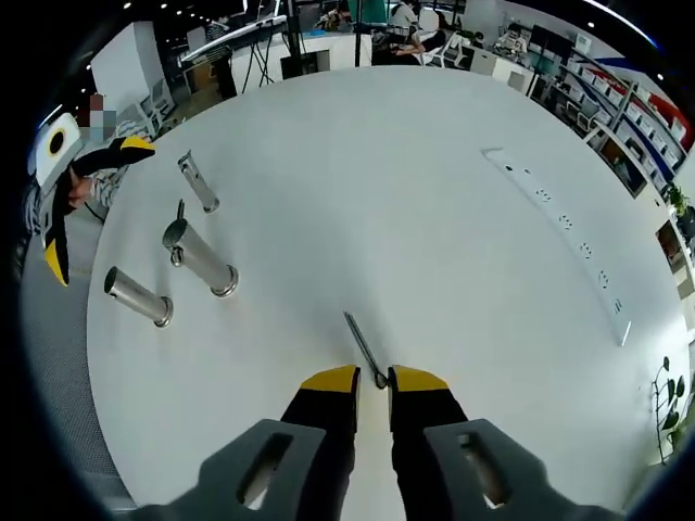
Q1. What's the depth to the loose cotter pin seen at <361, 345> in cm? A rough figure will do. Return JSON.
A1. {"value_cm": 14}

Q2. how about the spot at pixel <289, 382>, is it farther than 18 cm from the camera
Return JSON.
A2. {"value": false}

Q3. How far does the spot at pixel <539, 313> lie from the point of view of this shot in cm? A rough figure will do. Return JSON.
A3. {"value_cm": 14}

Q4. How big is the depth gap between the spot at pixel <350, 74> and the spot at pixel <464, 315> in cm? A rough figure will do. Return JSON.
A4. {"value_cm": 25}

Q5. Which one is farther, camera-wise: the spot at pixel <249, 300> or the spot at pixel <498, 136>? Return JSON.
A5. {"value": "spot at pixel <498, 136>"}

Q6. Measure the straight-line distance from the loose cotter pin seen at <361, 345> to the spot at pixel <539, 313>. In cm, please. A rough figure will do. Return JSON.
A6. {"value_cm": 15}

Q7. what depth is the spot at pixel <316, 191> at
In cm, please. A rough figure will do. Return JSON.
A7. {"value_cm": 20}

